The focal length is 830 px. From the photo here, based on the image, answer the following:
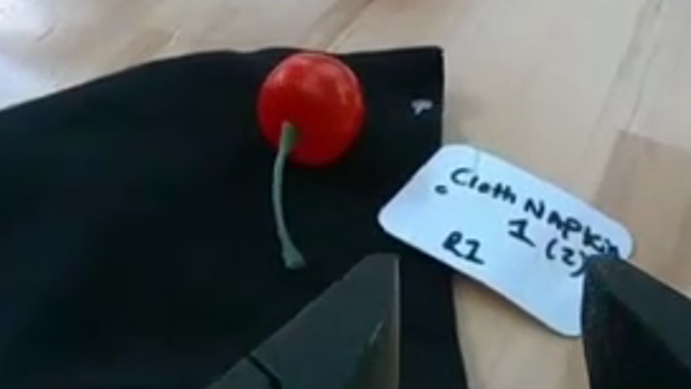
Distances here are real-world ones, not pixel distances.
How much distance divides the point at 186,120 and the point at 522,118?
8.4 cm

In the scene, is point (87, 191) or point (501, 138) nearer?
point (87, 191)

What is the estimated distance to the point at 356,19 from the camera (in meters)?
0.245

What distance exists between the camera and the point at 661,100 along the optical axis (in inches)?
8.52

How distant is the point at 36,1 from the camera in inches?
9.80

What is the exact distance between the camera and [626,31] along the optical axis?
0.796 feet

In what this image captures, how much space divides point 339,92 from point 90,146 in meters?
0.055

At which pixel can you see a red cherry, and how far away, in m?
[311,105], 0.185 m

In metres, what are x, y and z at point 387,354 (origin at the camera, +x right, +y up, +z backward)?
(0.005, -0.017, -0.088)

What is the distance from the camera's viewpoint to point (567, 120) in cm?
21.0

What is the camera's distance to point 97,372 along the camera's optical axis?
0.139 m

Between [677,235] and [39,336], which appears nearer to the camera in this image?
[39,336]

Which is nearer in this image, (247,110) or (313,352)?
(313,352)

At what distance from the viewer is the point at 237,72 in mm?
209

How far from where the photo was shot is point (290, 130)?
184 mm

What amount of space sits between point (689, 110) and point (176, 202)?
13.6 centimetres

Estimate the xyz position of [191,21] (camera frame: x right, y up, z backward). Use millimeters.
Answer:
(-44, 50, -243)

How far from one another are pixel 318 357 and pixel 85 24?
18.9 centimetres
